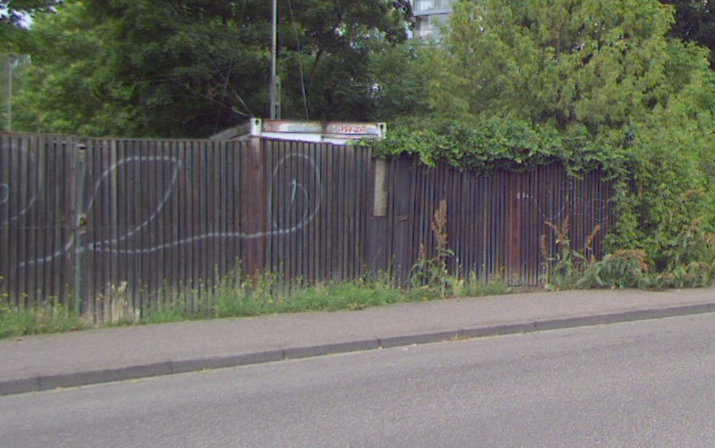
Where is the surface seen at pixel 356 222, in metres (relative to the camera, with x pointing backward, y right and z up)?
(-10.95, 0.01, 0.01)

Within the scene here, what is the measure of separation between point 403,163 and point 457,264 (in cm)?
174

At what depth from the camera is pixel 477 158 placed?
452 inches

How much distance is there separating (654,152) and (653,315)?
4590mm

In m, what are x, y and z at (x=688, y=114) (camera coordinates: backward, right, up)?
(-14.62, 6.41, 2.04)

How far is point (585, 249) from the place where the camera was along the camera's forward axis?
37.9 ft

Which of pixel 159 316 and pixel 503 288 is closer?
pixel 159 316

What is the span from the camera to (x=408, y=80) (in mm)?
31017

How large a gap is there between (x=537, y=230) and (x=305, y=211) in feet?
11.4

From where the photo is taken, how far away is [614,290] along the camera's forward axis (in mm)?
11025

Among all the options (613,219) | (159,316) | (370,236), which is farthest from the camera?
(613,219)

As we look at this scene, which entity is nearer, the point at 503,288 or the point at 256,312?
the point at 256,312

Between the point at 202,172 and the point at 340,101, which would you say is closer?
the point at 202,172

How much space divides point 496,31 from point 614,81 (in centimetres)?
330

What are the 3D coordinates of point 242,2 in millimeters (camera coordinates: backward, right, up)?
(-30365, -4081, 7822)

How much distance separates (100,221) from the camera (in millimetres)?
9662

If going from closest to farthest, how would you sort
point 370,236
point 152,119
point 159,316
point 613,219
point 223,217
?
point 159,316 < point 223,217 < point 370,236 < point 613,219 < point 152,119

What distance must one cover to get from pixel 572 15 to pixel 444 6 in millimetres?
2558

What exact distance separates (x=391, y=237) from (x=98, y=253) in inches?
143

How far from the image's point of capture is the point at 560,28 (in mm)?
15880

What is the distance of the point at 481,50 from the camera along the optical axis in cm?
1654

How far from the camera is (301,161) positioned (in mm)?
10632

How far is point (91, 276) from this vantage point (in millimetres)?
9666
